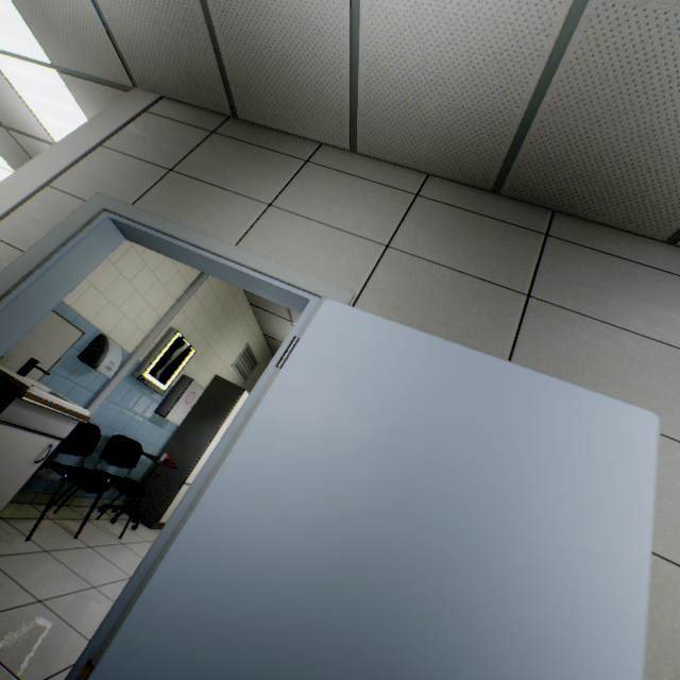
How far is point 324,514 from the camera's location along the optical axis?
48.1 inches

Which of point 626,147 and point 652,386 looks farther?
point 626,147

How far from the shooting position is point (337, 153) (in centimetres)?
242

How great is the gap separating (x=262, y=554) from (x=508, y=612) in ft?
2.62

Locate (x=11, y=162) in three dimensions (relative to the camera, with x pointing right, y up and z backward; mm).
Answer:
(-5066, 2742, -5238)

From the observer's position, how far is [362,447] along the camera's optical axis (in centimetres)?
133

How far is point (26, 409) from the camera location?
7.36 ft

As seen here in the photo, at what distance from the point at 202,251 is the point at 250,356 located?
439 cm

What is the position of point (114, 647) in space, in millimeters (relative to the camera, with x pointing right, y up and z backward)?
(-722, -983, -1087)

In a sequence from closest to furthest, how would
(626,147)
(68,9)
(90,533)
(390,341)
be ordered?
(390,341) < (626,147) < (68,9) < (90,533)

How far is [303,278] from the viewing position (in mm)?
1866

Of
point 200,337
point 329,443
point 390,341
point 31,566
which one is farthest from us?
point 200,337

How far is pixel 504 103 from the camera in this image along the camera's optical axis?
69.5 inches

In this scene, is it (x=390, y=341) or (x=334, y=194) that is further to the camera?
(x=334, y=194)

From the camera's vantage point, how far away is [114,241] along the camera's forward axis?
2.26 meters

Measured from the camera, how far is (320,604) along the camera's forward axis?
109 centimetres

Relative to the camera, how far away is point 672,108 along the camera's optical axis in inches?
59.1

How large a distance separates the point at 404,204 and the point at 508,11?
0.95m

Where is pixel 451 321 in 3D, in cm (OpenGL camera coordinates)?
(57, 10, -175)

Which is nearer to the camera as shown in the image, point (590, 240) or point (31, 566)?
point (590, 240)

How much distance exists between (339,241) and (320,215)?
0.84 ft

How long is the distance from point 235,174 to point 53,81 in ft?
8.49

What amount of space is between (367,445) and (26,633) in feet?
6.91
